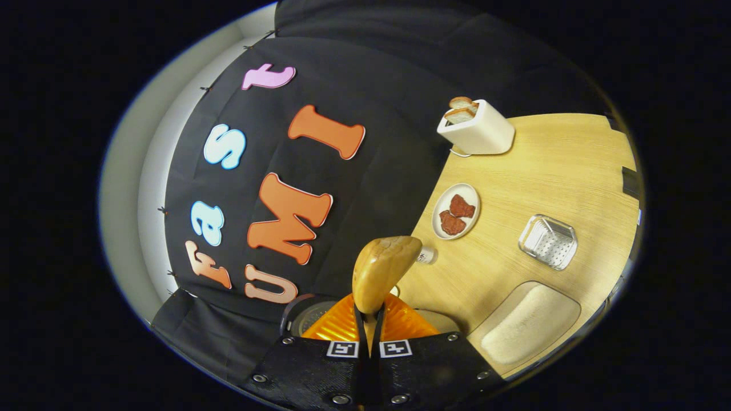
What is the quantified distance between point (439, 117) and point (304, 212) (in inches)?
29.70

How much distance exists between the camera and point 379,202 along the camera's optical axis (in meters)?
0.744

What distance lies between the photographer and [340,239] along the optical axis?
75.7 centimetres

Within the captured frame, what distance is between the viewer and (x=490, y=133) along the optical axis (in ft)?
1.160

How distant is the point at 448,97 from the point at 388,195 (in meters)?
0.631

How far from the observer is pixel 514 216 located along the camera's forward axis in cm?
34.0

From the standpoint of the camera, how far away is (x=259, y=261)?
0.748 m

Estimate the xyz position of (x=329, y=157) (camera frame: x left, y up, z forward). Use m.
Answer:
(0.140, 0.224, 0.655)

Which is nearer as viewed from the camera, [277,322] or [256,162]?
[256,162]

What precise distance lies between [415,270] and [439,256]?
0.457 feet

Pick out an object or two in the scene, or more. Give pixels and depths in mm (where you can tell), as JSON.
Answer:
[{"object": "empty metal chopstick holder", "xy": [548, 241]}, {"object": "wooden spoon", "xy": [381, 273], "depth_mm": 94}, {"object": "toaster", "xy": [477, 128], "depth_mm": 358}, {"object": "tabletop", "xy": [548, 171]}]

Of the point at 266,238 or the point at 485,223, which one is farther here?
the point at 266,238

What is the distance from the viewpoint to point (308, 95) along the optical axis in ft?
1.851

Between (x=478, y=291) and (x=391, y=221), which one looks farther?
(x=391, y=221)

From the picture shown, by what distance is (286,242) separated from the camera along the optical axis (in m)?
0.722

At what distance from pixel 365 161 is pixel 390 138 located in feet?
0.492

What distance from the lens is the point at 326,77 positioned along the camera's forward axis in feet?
1.808

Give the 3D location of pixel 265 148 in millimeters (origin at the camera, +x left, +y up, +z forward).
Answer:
(398, 277, 600)
